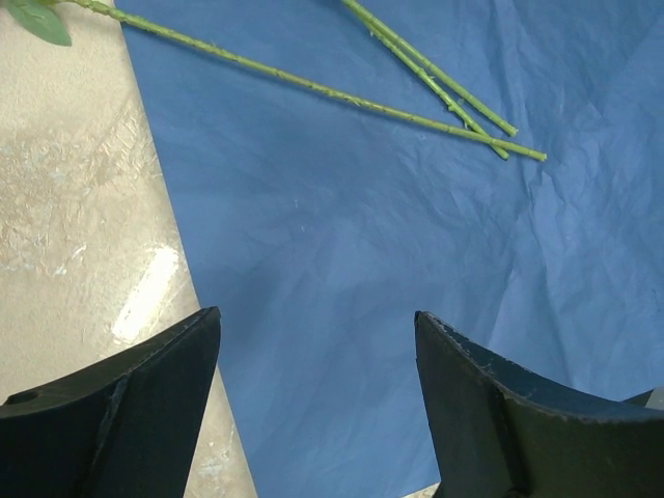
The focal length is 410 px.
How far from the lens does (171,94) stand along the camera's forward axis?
0.836 feet

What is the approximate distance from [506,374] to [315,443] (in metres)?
0.231

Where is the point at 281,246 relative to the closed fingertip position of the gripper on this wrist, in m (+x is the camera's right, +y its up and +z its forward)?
(-0.032, 0.029, 0.134)

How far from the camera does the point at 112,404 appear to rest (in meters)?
0.076

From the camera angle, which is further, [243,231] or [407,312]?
[407,312]

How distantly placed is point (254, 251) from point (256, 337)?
0.058 meters

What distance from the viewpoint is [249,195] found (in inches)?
10.85

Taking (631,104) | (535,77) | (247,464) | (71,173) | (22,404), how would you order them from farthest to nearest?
(631,104) → (535,77) → (247,464) → (71,173) → (22,404)

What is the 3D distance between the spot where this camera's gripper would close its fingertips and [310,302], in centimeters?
13.6

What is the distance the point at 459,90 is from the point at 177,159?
20.7cm

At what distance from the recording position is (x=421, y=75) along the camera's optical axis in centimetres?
29.4

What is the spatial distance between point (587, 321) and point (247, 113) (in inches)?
12.77

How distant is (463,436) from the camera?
3.70 inches

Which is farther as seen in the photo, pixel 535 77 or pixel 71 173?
pixel 535 77

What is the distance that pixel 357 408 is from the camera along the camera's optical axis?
0.960 feet

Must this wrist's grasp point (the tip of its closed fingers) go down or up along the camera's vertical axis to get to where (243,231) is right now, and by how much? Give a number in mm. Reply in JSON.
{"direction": "up", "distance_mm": 38}

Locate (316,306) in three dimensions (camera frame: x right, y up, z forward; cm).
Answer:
(-1.5, -3.8, 28.4)

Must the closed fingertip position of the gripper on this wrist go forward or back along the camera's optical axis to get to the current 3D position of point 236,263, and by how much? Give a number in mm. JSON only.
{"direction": "forward", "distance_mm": 121}

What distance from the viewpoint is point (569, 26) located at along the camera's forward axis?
1.067ft

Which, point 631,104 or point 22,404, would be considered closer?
point 22,404

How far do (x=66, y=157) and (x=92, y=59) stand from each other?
0.208 ft

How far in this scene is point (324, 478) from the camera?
28.8cm

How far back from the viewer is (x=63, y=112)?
0.820 feet

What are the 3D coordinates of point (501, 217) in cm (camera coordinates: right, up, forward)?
(13.1, 2.8, 32.4)

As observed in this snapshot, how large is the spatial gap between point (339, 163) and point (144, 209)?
0.135 metres

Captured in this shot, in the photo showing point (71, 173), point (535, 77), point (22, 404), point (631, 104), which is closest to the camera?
point (22, 404)

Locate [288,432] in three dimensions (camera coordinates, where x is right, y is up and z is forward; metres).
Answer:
(-0.035, -0.124, 0.279)
